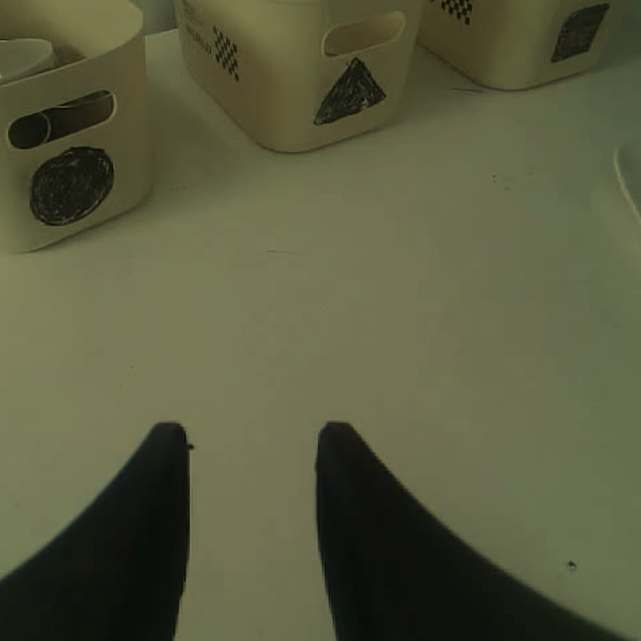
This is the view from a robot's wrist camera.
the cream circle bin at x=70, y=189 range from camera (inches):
19.1
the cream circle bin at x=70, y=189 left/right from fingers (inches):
left: 5.0
